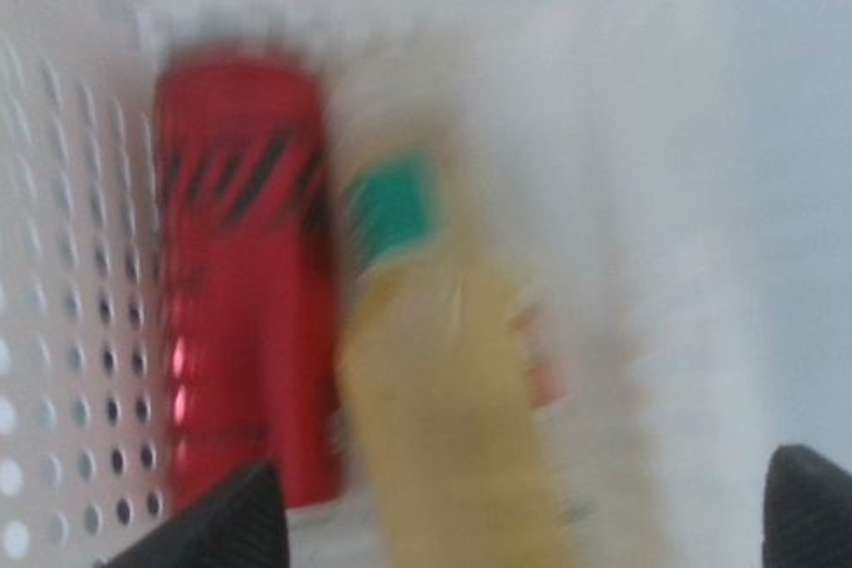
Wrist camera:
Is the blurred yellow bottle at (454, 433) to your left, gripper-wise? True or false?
true

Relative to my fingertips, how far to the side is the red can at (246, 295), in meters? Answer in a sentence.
The lateral move that lines the hand up with the red can at (246, 295) is 0.085 m to the left.

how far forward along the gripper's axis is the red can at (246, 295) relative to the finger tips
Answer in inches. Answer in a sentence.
The fingertips would draw even with the red can at (246, 295) after a forward move of 5.5 in.

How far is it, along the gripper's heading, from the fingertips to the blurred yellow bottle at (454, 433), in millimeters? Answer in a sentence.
The axial distance from the jaws to the blurred yellow bottle at (454, 433) is 96 mm.

